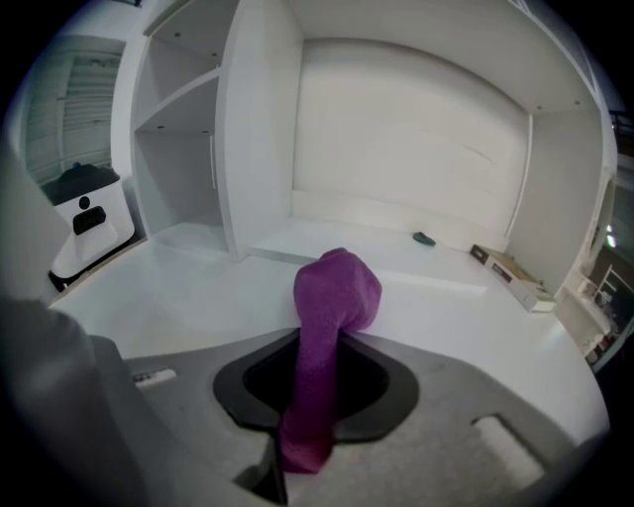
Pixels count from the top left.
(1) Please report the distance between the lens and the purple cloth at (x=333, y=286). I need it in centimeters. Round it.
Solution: That's 11cm.
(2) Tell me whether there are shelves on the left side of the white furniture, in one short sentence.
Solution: Yes, there are white shelves on the left side.
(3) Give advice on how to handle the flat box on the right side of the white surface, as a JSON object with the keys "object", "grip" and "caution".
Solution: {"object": "flat box", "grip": "hold it across its narrow sides", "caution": "squeeze gently to avoid crushing it and keep it level when lifting"}
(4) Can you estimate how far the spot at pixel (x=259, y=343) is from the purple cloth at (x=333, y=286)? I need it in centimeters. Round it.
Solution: Just about 6cm.
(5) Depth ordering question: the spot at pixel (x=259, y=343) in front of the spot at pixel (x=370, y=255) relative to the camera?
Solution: yes
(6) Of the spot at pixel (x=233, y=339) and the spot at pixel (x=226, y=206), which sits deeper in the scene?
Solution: Farther: the spot at pixel (x=226, y=206)
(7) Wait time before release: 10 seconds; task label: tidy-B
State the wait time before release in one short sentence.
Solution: The wait time before release is 10 seconds.
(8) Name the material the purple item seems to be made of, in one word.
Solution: Fabric
